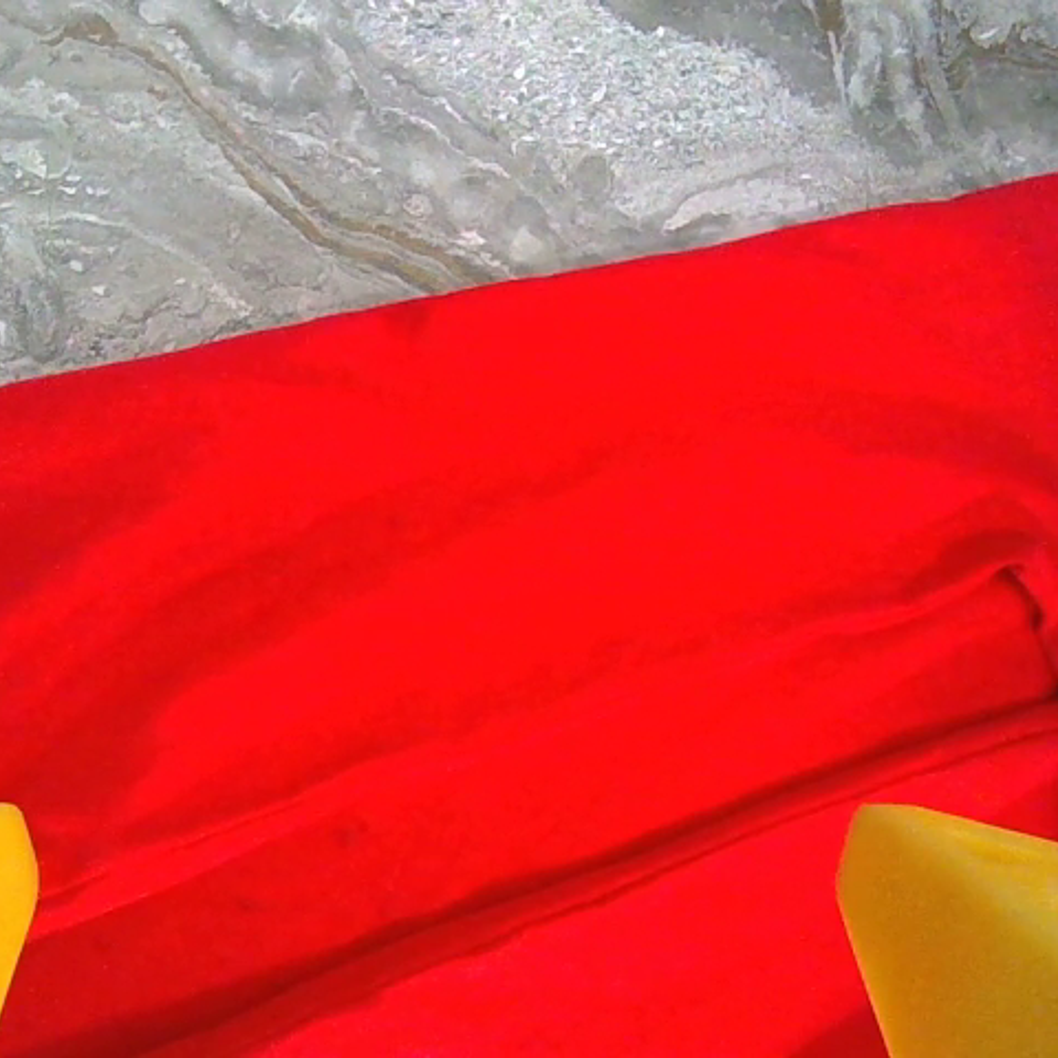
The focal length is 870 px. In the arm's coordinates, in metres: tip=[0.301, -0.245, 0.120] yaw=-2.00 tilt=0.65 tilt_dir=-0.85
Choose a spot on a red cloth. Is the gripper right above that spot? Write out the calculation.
Red cloth: at (439, 671)
Spot straight below the gripper: (301, 755)
Error right in the image ≈ 0.031 m
Error up in the image ≈ 0.018 m
Image right, in the arm's axes = (cos(yaw), sin(yaw)) = (cos(-2.00), sin(-2.00)) = (-0.416, -0.909)
Image up, in the arm's axes = (-sin(yaw), cos(yaw)) = (0.909, -0.416)
Move = error right * image right + error up * image up = 0.031 * (-0.416, -0.909) + 0.018 * (0.909, -0.416) = (0.003, -0.036) m
Goal = tip + move = (0.301, -0.245) + (0.003, -0.036) = (0.304, -0.281) m
Length of the move = sqrt(0.003^2 + (-0.036)^2) = 0.036 m
Lined up (within 0.02 m)? 0.036 >= 0.02, so no
